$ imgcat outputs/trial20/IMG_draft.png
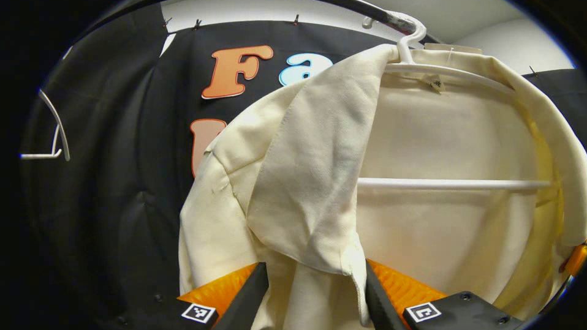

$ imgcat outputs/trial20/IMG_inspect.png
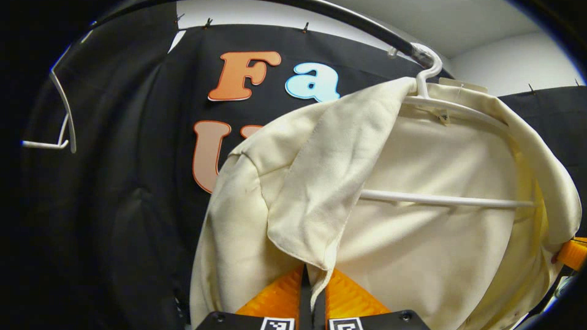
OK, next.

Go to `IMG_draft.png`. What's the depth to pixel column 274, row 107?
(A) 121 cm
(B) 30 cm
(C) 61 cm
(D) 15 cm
D
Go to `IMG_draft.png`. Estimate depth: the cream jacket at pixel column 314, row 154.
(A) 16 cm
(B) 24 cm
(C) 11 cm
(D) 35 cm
C
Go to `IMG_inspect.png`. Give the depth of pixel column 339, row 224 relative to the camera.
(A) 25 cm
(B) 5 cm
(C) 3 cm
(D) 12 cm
D
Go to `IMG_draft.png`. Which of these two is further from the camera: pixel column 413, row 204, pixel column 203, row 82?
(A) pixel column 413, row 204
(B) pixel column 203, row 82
B
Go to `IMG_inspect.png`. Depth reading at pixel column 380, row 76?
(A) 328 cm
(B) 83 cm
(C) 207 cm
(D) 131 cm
B
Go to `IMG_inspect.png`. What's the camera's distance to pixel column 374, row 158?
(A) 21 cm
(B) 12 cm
B
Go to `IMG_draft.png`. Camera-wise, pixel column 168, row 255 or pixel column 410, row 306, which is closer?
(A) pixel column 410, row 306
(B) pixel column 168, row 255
A
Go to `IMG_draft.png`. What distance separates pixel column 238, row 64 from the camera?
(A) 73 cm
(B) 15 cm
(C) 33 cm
A
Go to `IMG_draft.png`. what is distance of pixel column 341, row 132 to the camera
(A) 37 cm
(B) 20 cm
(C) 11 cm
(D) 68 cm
C
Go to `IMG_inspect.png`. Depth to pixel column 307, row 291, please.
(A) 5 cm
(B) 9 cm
B
